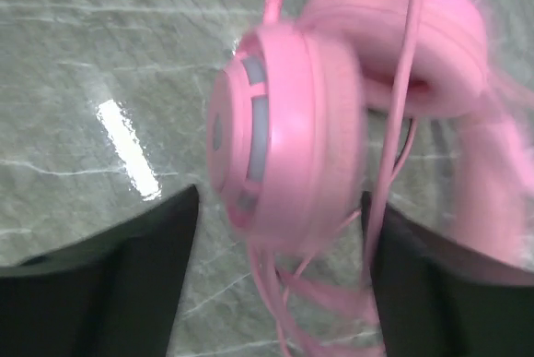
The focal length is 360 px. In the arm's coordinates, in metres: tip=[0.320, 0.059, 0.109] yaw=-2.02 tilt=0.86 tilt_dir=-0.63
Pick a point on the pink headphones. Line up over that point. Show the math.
Pink headphones: at (391, 27)
Where the gripper would land: (257, 173)
Gap right in the picture: about 0.053 m
Gap up in the picture: about 0.074 m
Picture right, in the arm's axes = (cos(yaw), sin(yaw)) = (cos(-2.02), sin(-2.02)) = (-0.434, -0.901)
Picture up, in the arm's axes = (-sin(yaw), cos(yaw)) = (0.901, -0.434)
Move = gap right * picture right + gap up * picture up = 0.053 * (-0.434, -0.901) + 0.074 * (0.901, -0.434) = (0.044, -0.080) m
Goal = tip + move = (0.320, 0.059) + (0.044, -0.080) = (0.364, -0.021) m
Length of the move = sqrt(0.044^2 + (-0.080)^2) = 0.091 m
Lined up before the move (within 0.02 m)? 0.091 >= 0.02, so no
